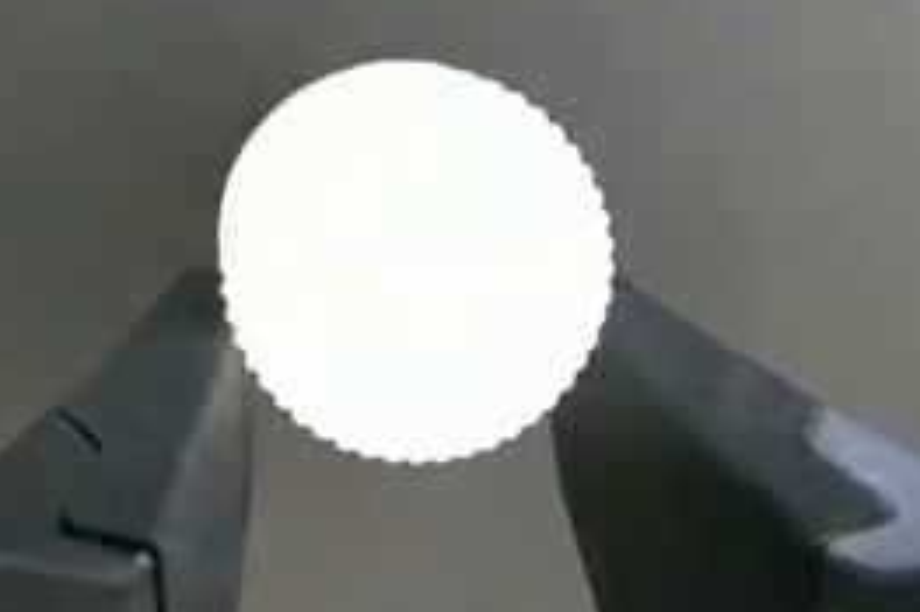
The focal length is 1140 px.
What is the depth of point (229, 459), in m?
0.084
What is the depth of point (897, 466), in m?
0.067
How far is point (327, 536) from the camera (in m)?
0.151
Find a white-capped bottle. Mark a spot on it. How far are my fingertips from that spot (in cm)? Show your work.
Where the fingertips would meet: pixel (425, 337), depth ≈ 10.9 cm
White-capped bottle: pixel (418, 260), depth ≈ 8.9 cm
Ahead = object depth - fingertip depth = 8.9 - 10.9 = -2.0 cm
Right of the fingertips ≈ -0.3 cm
Down from the fingertips ≈ -0.9 cm
Straight-line distance = sqrt(ahead^2 + right^2 + down^2) = sqrt((-2.0)^2 + (-0.3)^2 + (-0.9)^2) = 2.2 cm
